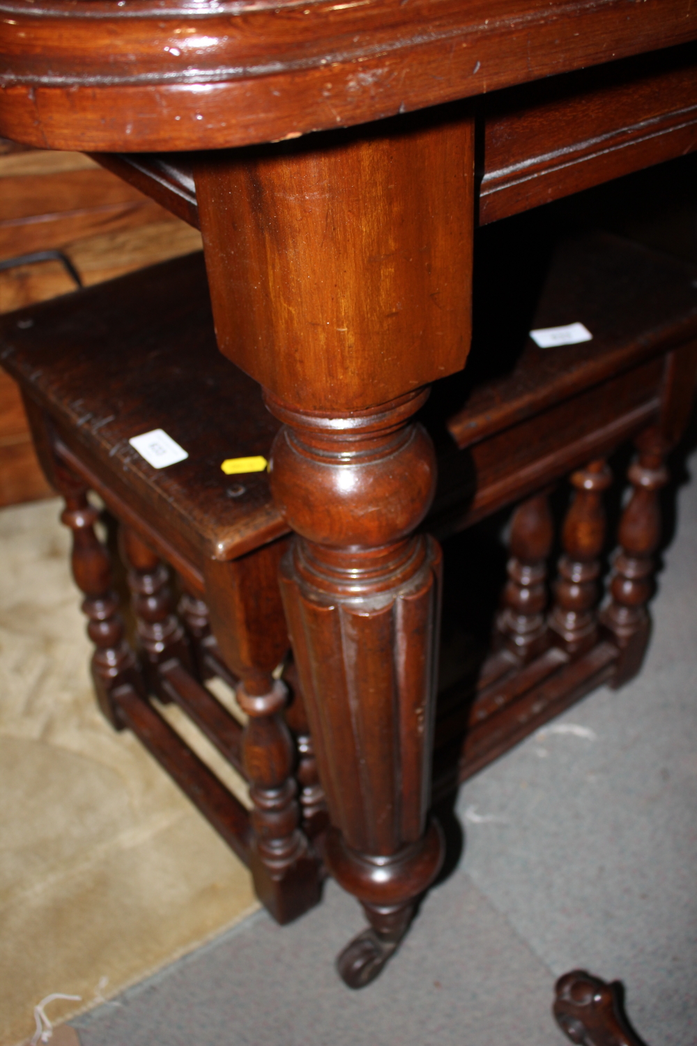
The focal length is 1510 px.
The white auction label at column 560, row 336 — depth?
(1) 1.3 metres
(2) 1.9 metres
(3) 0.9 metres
1
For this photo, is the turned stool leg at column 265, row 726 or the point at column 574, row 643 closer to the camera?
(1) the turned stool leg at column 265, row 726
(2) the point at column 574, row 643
1
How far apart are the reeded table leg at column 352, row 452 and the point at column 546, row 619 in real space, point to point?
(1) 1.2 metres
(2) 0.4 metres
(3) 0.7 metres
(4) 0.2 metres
3
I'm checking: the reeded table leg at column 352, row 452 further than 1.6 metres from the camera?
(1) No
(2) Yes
1
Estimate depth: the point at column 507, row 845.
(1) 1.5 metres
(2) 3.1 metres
1
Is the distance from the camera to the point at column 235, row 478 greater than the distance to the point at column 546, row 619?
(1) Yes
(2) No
2
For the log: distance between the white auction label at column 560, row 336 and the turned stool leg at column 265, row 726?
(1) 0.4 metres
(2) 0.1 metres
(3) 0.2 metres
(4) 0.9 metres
1
